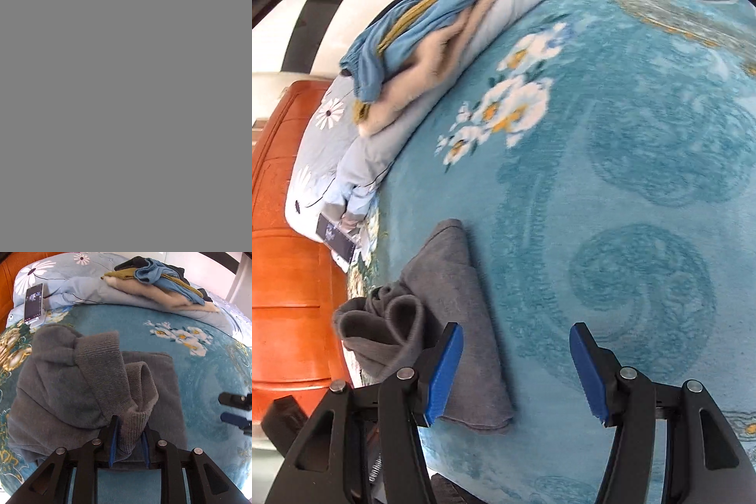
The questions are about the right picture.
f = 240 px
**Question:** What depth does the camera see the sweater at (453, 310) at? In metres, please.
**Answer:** 0.186 m

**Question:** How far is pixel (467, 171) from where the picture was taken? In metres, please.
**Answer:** 0.238 m

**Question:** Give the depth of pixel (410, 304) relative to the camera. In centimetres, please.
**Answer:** 20.9 cm

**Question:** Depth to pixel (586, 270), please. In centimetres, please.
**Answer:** 13.7 cm

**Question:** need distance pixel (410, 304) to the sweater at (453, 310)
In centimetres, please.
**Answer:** 5.3 cm

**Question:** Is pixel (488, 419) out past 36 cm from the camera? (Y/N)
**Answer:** N

